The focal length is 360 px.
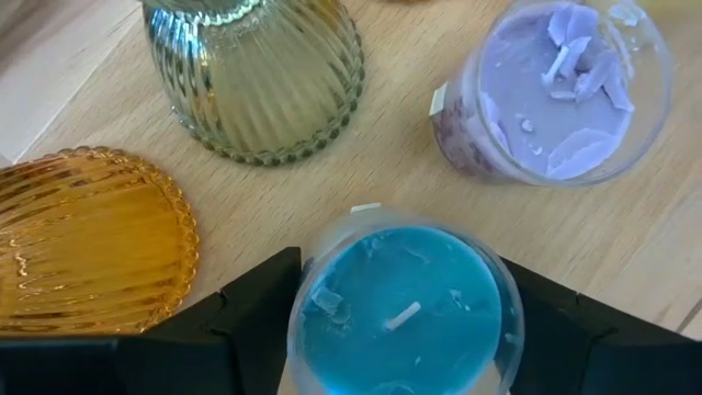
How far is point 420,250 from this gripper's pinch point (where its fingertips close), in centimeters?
2.6

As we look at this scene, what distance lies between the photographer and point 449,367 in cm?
8.3

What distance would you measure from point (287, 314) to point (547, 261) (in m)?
0.108

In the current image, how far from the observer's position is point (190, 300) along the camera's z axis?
0.446 ft

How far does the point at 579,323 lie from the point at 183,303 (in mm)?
126

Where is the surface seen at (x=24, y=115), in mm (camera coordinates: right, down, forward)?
(-156, -40, 167)

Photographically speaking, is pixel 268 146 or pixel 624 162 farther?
pixel 268 146

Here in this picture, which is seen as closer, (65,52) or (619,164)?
(619,164)

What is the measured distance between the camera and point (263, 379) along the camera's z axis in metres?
0.075

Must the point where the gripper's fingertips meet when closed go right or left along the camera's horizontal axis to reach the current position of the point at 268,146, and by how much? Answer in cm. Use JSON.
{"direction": "left", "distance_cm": 4.0}

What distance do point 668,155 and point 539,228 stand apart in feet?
0.206

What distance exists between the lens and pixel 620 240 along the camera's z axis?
14.3 cm

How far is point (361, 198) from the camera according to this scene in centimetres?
14.0

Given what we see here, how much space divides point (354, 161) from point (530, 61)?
6.9 centimetres

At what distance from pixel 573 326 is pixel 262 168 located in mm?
112

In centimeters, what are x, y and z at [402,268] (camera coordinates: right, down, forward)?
(1.1, 1.6, 8.5)

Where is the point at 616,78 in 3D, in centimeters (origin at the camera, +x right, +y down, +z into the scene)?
(7.5, -3.5, 10.0)

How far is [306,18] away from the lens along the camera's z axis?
0.351 feet

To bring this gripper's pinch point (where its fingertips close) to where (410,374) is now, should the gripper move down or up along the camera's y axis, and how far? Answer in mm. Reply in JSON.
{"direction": "down", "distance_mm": 21}

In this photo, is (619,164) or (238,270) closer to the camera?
(619,164)

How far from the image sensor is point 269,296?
7.6 cm

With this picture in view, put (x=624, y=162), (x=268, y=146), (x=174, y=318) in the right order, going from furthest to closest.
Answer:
(x=268, y=146) > (x=624, y=162) > (x=174, y=318)

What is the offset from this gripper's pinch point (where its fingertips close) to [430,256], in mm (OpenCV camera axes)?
(8, -6, -25)

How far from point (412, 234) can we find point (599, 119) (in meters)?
0.067

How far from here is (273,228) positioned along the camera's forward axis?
0.139 m

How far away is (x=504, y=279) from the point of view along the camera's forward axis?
84 mm

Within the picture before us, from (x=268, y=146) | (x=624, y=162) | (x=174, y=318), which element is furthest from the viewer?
(x=268, y=146)
